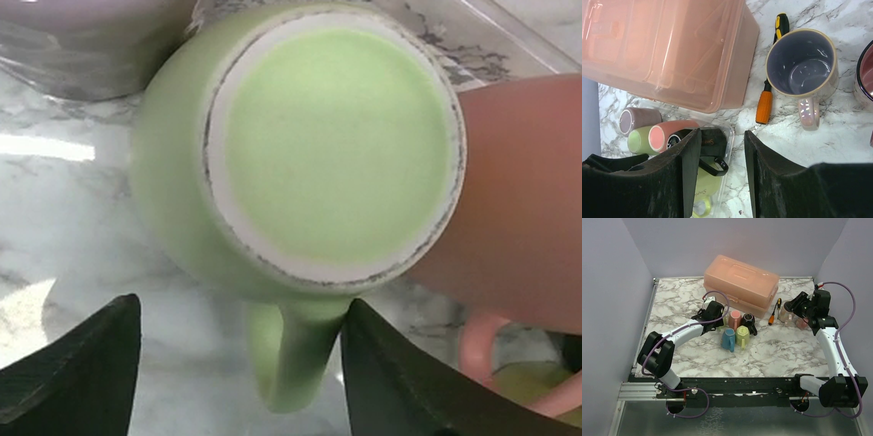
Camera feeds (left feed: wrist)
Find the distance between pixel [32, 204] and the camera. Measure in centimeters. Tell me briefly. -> The camera is separated from pixel [32, 204] by 20.4 cm.
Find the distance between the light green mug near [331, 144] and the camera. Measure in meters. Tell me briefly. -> The camera is separated from the light green mug near [331, 144] by 0.113 m.
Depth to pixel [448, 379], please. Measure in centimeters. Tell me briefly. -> Relative to the camera, pixel [448, 379] sits at a depth of 9.3 cm.
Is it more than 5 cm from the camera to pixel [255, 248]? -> Yes
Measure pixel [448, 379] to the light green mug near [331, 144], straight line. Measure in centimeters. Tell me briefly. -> distance from pixel [448, 379] to the light green mug near [331, 144] is roughly 4.7 cm
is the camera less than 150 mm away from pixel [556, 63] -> No
